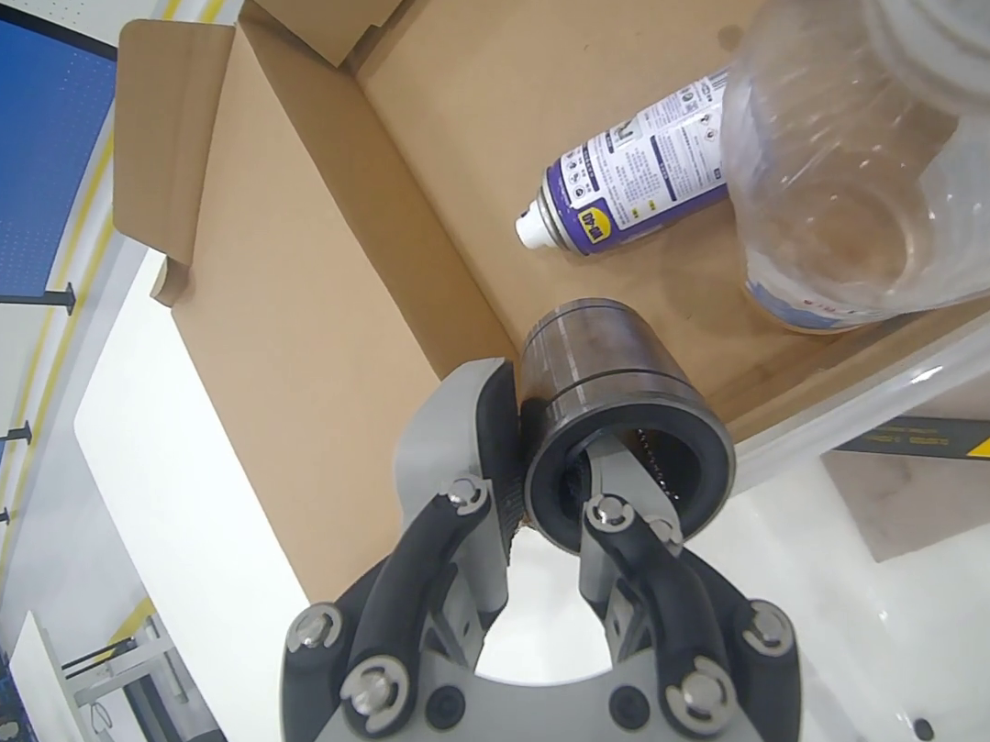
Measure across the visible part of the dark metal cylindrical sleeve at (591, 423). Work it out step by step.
Physical span: about 4.5 cm
Edges: (519, 435), (708, 406)
Apparent span = sqrt((708 - 519)^2 + (435 - 406)^2) = 191 px
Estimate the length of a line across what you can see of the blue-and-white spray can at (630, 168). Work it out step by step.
Physical span: about 4.5 cm
Edges: (610, 128), (660, 228)
Apparent span = sqrt((660 - 610)^2 + (228 - 128)^2) = 112 px
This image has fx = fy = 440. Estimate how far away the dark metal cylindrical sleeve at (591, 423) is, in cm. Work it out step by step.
Depth = focal length * physical span / apparent span = 440 * 4.5 / 191 = 10.4 cm
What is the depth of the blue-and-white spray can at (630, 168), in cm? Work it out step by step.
Depth = focal length * physical span / apparent span = 440 * 4.5 / 112 = 17.7 cm
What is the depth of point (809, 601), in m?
0.20
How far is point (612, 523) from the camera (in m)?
0.09
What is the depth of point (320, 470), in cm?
29.3
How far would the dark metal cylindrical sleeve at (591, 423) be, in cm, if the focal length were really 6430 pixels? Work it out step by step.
Depth = focal length * physical span / apparent span = 6430 * 4.5 / 191 = 151.5 cm
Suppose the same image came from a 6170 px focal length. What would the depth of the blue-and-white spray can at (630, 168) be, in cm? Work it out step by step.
Depth = focal length * physical span / apparent span = 6170 * 4.5 / 112 = 247.9 cm
